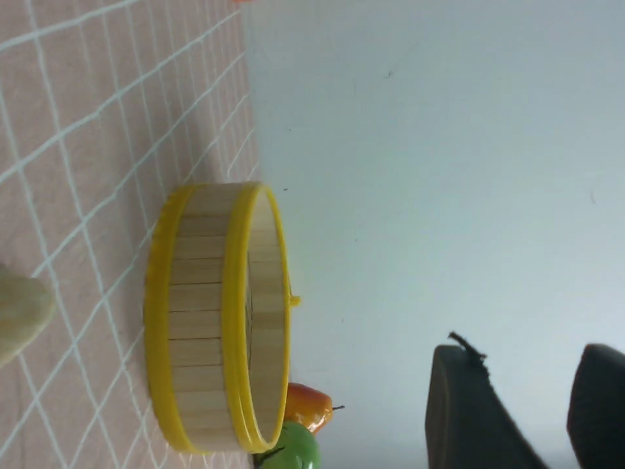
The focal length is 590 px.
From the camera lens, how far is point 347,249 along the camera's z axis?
84.2 cm

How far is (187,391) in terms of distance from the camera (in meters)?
0.40

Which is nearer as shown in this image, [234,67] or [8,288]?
[8,288]

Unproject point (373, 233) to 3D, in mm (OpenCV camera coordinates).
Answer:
(86, -1, 829)

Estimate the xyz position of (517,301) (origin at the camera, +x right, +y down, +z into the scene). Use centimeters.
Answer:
(29.6, 9.8, 85.9)

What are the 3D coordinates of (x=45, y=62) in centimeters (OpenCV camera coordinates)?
(-13.5, -8.7, 29.7)

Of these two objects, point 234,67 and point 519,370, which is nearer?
point 234,67

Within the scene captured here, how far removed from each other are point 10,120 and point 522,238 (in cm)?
69.9

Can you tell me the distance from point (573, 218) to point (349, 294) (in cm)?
32.3

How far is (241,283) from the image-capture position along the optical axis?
0.41 metres

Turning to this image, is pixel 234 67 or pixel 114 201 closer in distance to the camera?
pixel 114 201

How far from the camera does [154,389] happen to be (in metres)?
0.41

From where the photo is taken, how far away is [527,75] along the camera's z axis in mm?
725

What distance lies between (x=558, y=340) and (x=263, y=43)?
595 mm

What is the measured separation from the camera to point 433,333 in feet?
2.93

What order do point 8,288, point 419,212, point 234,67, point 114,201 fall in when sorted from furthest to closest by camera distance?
point 419,212
point 234,67
point 114,201
point 8,288

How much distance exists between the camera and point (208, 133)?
576 mm

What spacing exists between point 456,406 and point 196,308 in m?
0.33

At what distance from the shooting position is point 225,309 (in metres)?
0.40

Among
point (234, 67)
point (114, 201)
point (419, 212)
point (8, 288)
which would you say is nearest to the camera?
point (8, 288)

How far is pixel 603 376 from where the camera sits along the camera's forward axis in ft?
0.35

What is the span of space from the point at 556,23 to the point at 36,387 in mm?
668
